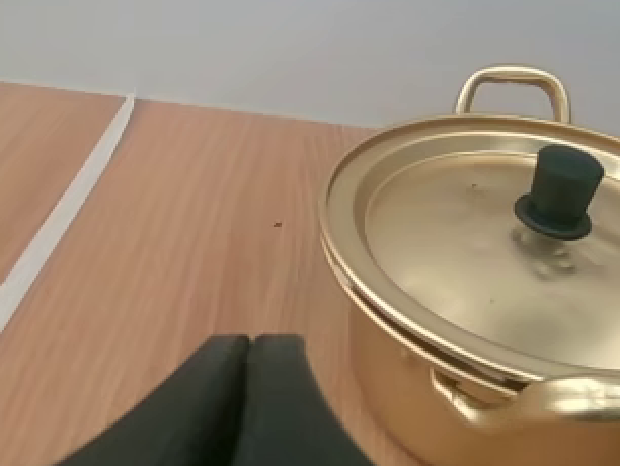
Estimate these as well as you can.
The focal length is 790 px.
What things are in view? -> A lidded pot, a wooden surface, a white strip, a pale wall and dark gripper fingers.
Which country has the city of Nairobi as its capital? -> Nairobi is the capital of Kenya.
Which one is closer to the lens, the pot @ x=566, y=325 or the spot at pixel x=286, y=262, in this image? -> The pot @ x=566, y=325
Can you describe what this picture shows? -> A lidded, gold-colored pot sits on a wooden surface, with dark gripper fingers at the bottom of the view and a pale wall behind.
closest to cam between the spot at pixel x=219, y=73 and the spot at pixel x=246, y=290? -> The spot at pixel x=246, y=290
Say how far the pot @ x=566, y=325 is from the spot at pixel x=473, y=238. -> Approx. 47 mm
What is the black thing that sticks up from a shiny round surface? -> It is the knob of a pot lid.
